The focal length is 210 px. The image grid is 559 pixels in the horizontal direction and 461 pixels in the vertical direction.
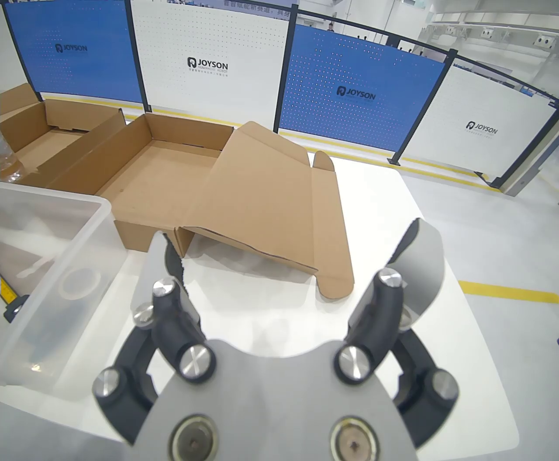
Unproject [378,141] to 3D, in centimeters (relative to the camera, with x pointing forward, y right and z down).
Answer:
(233.8, 113.1, -91.0)

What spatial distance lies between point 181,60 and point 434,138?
2.749 meters

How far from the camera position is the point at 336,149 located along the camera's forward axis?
2.357 metres

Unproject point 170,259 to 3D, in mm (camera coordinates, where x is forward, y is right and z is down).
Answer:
(99, -51, 18)

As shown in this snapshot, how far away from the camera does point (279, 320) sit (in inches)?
10.69

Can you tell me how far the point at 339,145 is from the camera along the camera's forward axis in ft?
7.952

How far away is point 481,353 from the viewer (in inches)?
10.91

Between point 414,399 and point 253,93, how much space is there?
2.502 metres

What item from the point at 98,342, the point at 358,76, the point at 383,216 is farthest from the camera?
the point at 358,76

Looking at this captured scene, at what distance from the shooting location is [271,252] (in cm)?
28.9

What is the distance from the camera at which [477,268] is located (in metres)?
1.422

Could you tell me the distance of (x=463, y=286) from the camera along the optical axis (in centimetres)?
130.0

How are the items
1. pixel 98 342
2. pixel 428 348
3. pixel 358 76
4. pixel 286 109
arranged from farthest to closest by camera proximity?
pixel 286 109
pixel 358 76
pixel 428 348
pixel 98 342

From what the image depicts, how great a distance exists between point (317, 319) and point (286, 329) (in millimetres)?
45

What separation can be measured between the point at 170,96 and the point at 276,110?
116.0 centimetres

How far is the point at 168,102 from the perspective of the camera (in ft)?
7.428

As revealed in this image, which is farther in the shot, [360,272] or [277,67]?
[277,67]

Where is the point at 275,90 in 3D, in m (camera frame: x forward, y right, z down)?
(2.087, -0.030, -1.327)

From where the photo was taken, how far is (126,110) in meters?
2.308

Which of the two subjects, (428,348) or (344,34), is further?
(344,34)

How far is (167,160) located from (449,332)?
60.7 centimetres

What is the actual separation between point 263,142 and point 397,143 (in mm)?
2400

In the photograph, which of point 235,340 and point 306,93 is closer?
point 235,340
